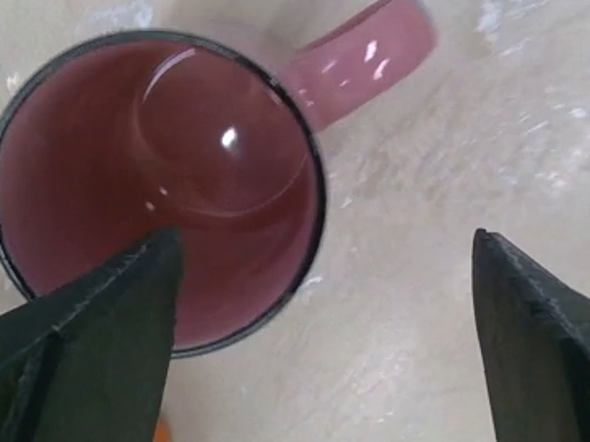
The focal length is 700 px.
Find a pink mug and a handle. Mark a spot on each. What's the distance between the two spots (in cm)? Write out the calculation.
Pink mug: pixel (153, 135), depth ≈ 28.4 cm
Handle: pixel (360, 59), depth ≈ 18.3 cm
Gap in the image plane ≈ 8.7 cm
Depth gap = 28.4 − 18.3 = 10.1 cm
Distance = √(gap in the image plane² + depth gap²) = √(8.7² + 10.1²) = 13.3 cm
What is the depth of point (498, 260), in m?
0.122
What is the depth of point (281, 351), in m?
0.310
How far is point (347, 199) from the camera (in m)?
0.299
